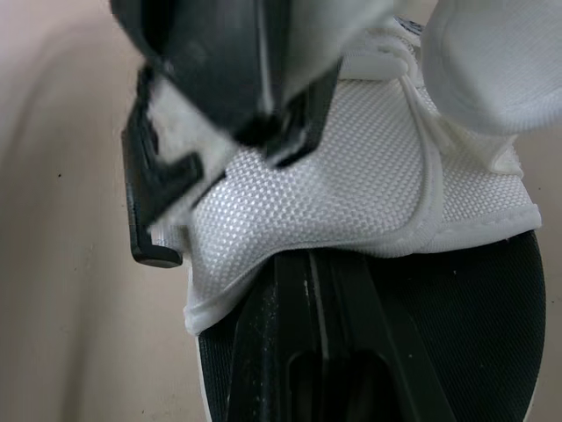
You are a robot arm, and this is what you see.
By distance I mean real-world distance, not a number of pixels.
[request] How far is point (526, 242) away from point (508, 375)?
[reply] I'd say 3.8 cm.
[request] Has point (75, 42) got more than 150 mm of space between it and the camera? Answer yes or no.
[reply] Yes.
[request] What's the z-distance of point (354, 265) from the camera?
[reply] Close to 7.1 cm.
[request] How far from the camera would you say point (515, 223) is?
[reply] Close to 9.3 cm.
